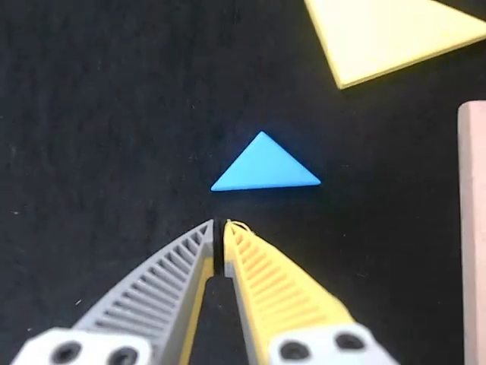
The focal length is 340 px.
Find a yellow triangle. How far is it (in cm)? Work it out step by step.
Position in the image: (387, 34)
Edge pixels: (321, 44), (468, 44)
Span in pixels = 468 - 321 = 147 px
Real span: about 6.5 cm
Depth = focal length * real span / span in pixels = 340 * 6.5 / 147 = 15.0 cm
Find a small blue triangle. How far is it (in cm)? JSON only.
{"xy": [266, 166], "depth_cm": 15.1}
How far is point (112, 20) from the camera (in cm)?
17.1
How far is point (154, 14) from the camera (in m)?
0.169
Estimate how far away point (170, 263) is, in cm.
10.3
